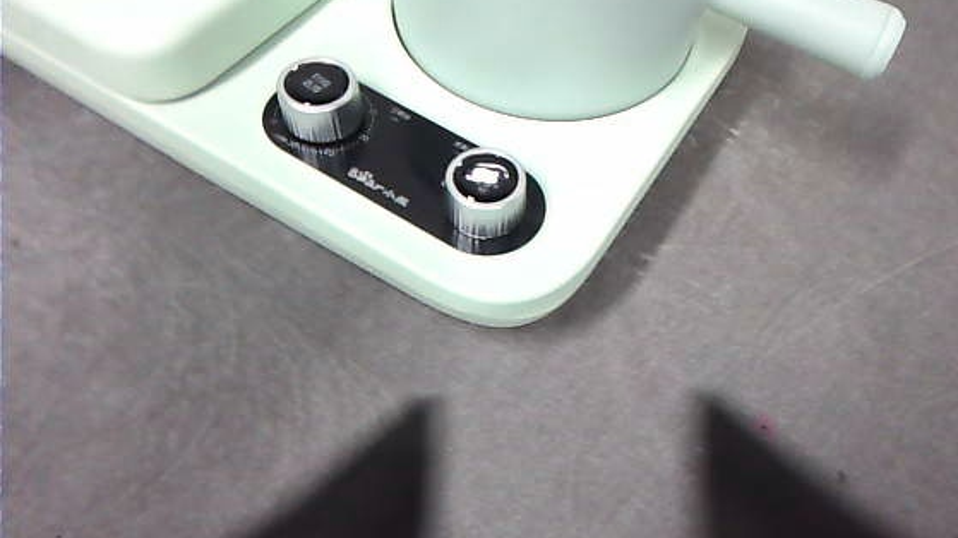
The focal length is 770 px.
1. Going by the image alone, is the knob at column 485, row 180 on the right or the left of the lid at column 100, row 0?
right
2. The lid is the destination. Which way should the pot at column 542, row 29 be pushed: left or right?
left
3. If someone slid the lid over to the knob, would it travel up or down in the frame?
down
